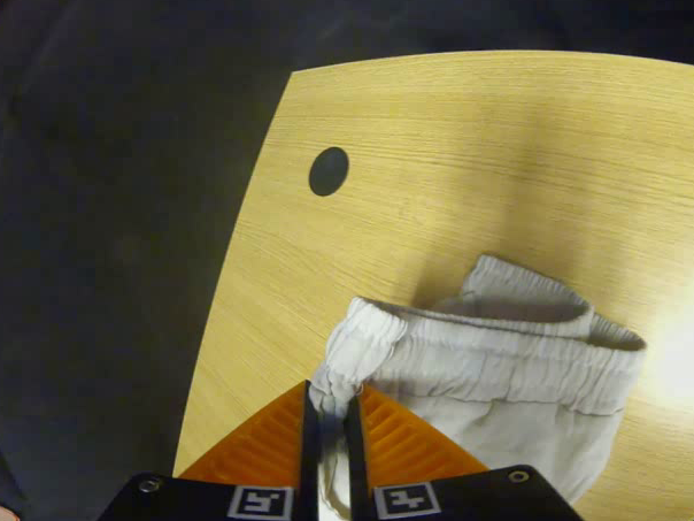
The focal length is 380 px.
- What is the distance between the camera and point (98, 459)?
[a] 378 millimetres [b] 827 millimetres
- [a] 378 millimetres
- Is distance camera to point (284, 71) smaller than 200 millimetres?
[a] Yes [b] No
- [b] No
- The table at (556, 152): more than 120 millimetres from the lens or not?
[a] No [b] Yes
- [b] Yes
